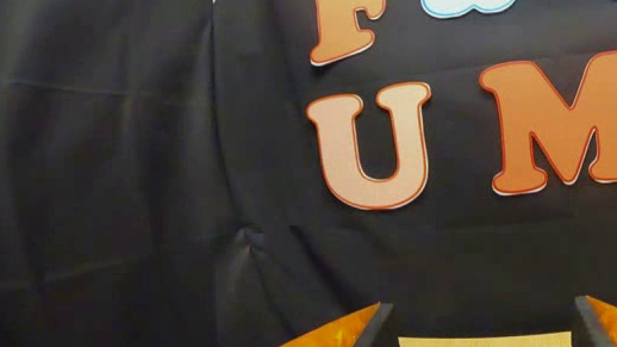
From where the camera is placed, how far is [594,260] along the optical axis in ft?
2.008

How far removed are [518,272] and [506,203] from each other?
0.182m

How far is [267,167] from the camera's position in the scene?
1.047 metres

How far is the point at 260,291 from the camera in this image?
97.9 centimetres

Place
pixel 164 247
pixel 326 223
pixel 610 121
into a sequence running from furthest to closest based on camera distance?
pixel 326 223 → pixel 164 247 → pixel 610 121

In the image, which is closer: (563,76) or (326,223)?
(563,76)

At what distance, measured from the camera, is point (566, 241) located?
0.644 meters

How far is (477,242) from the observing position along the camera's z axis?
75.4 cm

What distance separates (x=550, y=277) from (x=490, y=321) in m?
0.191

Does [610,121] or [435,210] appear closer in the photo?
[610,121]

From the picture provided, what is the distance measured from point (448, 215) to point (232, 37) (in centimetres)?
81.4

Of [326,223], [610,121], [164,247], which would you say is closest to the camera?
[610,121]

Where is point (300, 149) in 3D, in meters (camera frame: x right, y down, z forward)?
(-0.021, -0.067, 0.980)

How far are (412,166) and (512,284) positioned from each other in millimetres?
376

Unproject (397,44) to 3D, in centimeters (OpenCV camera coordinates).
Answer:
(19.1, -33.7, 82.0)

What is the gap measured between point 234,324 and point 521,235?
716 millimetres

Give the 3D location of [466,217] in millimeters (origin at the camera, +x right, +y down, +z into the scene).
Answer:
(331, 113, 761)

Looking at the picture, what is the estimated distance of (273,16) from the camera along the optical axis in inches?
40.49

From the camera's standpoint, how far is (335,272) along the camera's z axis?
0.966 m

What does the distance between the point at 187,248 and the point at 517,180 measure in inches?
29.47

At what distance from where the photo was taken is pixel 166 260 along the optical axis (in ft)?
2.575

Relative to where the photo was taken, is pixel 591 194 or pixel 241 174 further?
pixel 241 174

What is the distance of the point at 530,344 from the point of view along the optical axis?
0.639 m
